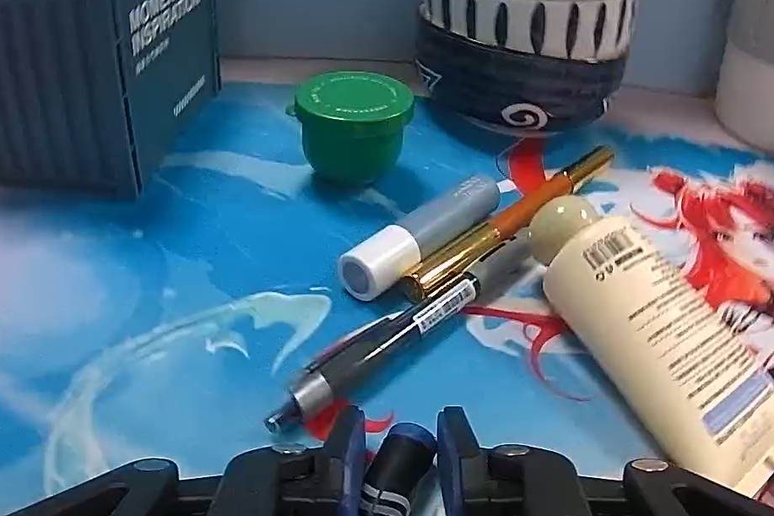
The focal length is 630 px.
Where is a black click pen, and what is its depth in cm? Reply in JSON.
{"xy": [384, 336], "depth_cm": 18.8}
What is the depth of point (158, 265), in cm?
21.7
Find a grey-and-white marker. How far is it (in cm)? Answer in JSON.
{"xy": [418, 239], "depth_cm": 21.5}
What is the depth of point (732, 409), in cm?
16.4
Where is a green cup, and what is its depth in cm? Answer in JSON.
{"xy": [354, 125], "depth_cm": 23.1}
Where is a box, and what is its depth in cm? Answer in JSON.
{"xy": [21, 108], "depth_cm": 22.2}
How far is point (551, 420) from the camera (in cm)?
17.9
